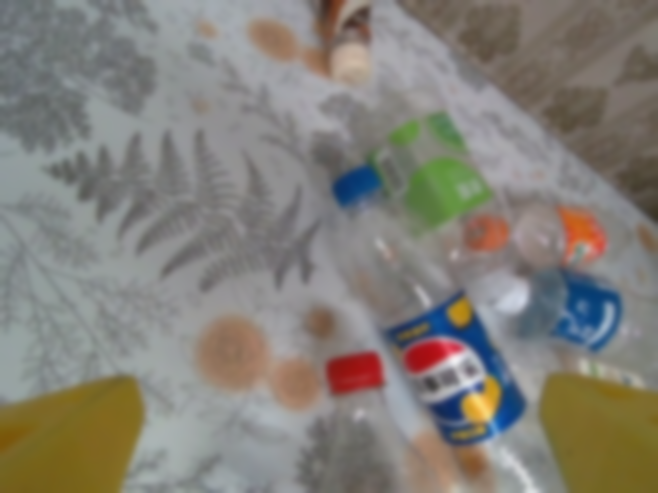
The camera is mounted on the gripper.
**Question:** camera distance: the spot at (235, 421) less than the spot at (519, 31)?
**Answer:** Yes

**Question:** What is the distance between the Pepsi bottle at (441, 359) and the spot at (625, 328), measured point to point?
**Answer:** About 0.178 meters

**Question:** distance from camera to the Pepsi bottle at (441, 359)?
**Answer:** About 0.223 meters

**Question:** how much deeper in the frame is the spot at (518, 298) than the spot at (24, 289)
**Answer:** About 0.115 meters

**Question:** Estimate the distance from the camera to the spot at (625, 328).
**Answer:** About 0.300 meters

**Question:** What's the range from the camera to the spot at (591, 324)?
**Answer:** About 0.292 meters

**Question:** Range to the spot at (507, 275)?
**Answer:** About 0.283 meters

